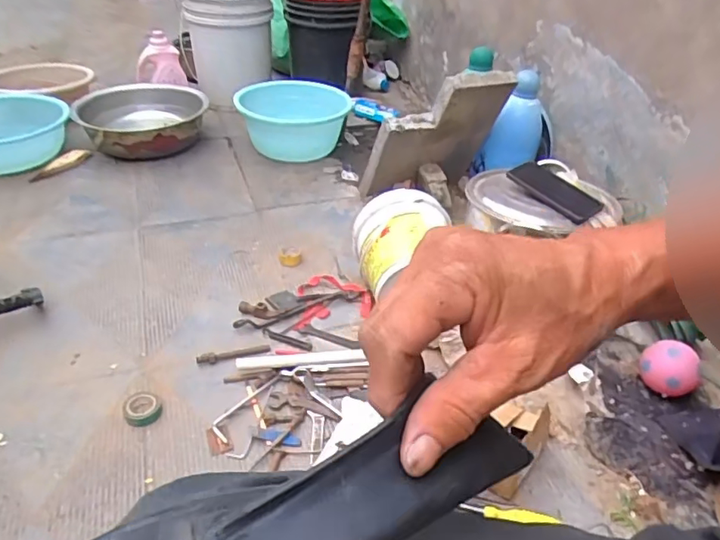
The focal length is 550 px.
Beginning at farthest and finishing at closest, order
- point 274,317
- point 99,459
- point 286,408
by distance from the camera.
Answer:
point 274,317 → point 286,408 → point 99,459

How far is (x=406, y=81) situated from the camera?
7.140 ft

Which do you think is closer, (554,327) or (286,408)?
(554,327)

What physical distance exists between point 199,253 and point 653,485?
3.111ft

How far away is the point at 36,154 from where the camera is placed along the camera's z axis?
1436mm

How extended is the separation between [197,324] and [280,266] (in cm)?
24.2

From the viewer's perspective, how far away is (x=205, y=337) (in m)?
1.005

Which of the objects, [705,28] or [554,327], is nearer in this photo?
[554,327]

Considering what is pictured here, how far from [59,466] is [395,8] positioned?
1.689 metres

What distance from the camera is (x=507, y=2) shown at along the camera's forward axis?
142.0cm

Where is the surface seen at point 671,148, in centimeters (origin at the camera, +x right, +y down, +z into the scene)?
(61.8, -24.0, 108.6)

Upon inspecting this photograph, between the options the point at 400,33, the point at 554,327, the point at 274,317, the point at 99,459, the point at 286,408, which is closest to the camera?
the point at 554,327

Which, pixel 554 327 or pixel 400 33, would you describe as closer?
pixel 554 327

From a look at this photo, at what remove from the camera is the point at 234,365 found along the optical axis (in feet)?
3.103

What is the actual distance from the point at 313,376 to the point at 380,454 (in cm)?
73.9

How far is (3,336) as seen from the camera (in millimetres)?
945

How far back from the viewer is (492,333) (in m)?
0.210

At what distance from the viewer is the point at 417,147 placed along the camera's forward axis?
132.4 centimetres

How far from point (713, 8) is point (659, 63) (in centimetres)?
14.7

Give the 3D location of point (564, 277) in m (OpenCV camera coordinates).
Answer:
(0.080, 0.003, 0.215)

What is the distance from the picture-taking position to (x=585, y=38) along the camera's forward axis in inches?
47.10

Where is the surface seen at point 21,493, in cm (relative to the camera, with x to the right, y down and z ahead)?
(-45.5, 30.1, 73.8)

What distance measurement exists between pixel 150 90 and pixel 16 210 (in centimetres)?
52.2
